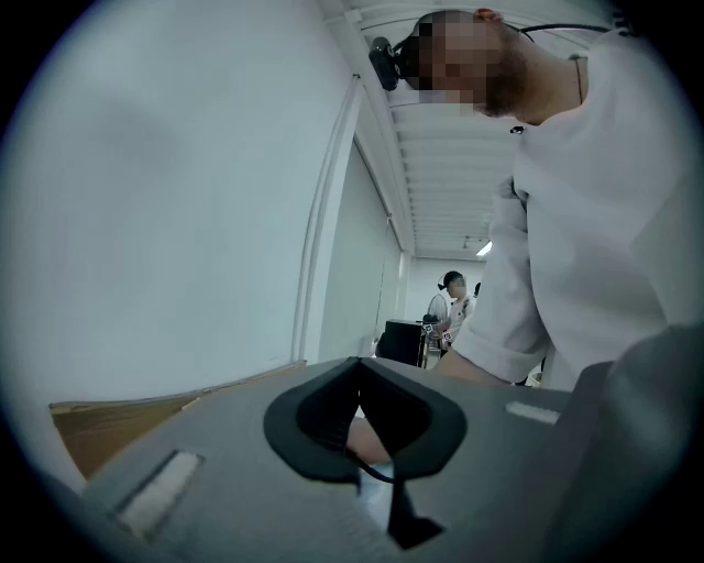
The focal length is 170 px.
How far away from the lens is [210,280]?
28.1 cm

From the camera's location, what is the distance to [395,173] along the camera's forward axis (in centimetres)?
195.3

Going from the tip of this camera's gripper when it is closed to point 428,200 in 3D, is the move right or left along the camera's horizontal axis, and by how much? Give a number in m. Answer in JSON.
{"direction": "right", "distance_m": 1.313}

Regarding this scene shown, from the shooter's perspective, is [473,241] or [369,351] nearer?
[369,351]

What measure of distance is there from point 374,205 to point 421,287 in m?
3.129

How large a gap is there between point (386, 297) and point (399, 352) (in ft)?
4.278

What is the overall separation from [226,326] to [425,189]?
2.983 metres

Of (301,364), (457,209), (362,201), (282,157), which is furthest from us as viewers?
(457,209)

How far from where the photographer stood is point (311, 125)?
529 millimetres

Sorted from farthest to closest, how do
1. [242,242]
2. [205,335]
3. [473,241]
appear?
[473,241] > [242,242] > [205,335]

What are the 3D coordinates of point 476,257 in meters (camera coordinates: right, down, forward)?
(3.412, -0.562, 4.006)

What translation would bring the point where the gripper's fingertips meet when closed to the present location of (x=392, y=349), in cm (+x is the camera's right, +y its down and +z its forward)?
(40.1, 72.0, 158.5)

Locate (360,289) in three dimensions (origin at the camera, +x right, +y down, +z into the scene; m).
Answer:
(0.063, 0.126, 1.767)

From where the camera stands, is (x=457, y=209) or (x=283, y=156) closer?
(x=283, y=156)

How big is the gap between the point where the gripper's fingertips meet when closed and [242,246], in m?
0.387

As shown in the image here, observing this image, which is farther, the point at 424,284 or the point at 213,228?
the point at 424,284

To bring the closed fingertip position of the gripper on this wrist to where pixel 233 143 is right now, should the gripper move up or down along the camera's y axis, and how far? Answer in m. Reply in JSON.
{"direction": "up", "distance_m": 0.368}

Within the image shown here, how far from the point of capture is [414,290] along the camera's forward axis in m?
4.534

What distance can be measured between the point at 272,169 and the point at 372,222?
177.7 centimetres

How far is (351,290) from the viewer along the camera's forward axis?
1.565 meters

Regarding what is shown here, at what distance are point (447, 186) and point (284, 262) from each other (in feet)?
9.064

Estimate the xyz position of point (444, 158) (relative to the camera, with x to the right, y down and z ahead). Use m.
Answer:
(1.174, -1.549, 1.724)

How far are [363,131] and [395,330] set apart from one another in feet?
6.586

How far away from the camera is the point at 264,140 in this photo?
34.7 centimetres

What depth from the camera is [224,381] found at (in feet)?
0.965

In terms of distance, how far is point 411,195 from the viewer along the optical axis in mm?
2637

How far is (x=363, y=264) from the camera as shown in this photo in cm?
183.6
